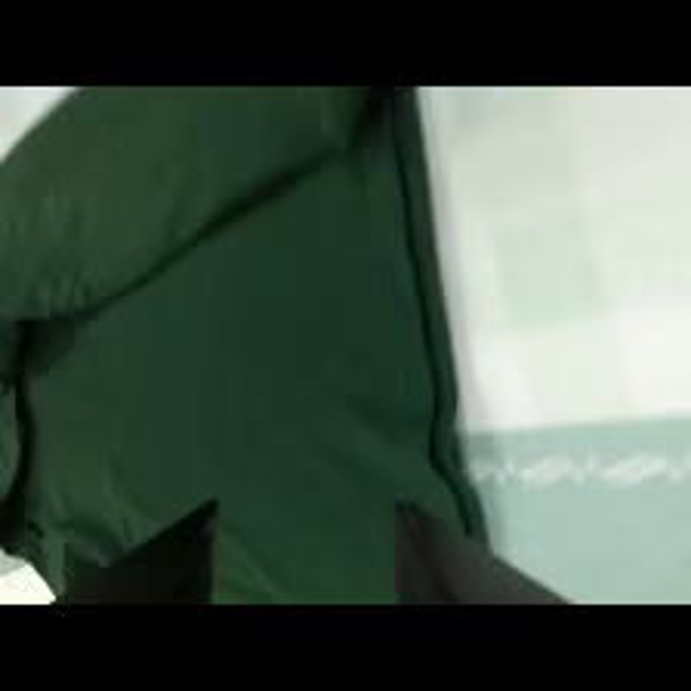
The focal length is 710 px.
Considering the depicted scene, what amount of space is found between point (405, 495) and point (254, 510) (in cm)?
12.4

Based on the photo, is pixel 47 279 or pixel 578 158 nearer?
pixel 578 158

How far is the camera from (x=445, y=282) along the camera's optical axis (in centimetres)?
29.4

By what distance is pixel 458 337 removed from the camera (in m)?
0.297

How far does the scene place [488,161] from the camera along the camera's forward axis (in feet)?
0.877

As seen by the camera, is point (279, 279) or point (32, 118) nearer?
point (279, 279)

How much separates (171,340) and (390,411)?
179 millimetres

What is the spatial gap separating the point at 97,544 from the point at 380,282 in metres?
0.387

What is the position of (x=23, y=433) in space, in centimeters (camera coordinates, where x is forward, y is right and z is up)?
(64.7, -25.3, -4.5)

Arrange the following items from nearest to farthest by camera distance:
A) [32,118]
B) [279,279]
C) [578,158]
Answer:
[578,158], [279,279], [32,118]

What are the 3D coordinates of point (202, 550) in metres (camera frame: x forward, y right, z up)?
(0.173, -0.024, -0.041)

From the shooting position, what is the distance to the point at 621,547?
0.266 m

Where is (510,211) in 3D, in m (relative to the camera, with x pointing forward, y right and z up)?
(0.266, 0.079, 0.065)

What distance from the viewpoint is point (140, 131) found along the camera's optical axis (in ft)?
1.324

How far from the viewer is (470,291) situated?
0.941ft

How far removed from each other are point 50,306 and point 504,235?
387mm

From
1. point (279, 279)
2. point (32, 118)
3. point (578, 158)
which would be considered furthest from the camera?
point (32, 118)

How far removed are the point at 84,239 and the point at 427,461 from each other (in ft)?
0.935

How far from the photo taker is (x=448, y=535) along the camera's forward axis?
168mm

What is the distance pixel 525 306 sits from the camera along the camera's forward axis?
0.271 m

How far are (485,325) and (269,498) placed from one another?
18.7cm

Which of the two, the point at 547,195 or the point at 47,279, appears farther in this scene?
the point at 47,279

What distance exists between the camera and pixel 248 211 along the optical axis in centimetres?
37.0
